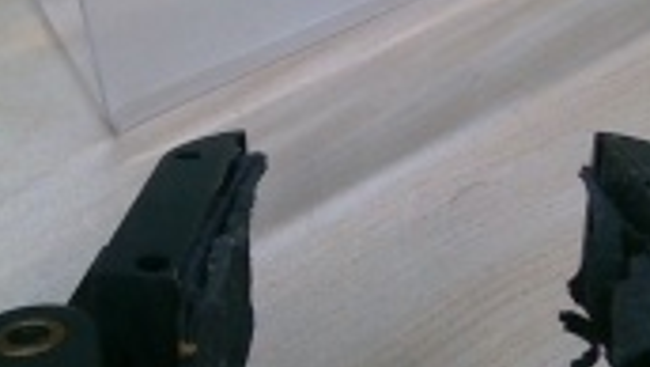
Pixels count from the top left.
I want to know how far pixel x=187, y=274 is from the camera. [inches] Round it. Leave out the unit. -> 3
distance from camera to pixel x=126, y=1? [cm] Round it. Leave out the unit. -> 13
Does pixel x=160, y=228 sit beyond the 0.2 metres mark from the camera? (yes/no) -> no
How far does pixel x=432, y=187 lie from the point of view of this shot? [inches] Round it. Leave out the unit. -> 6
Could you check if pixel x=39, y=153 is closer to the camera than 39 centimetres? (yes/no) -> yes
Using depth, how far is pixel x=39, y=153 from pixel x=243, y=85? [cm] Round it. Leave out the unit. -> 4
